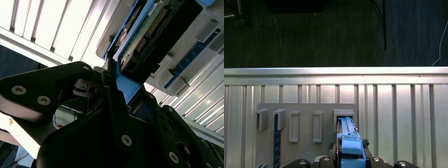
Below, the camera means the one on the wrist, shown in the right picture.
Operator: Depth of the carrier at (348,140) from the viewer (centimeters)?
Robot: 13 cm.
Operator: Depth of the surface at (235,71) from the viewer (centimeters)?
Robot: 29 cm.
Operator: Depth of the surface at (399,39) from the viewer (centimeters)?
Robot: 109 cm.
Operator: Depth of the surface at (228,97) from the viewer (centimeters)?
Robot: 29 cm.
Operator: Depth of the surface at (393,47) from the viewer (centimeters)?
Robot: 108 cm.
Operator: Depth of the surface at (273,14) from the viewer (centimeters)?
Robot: 112 cm.
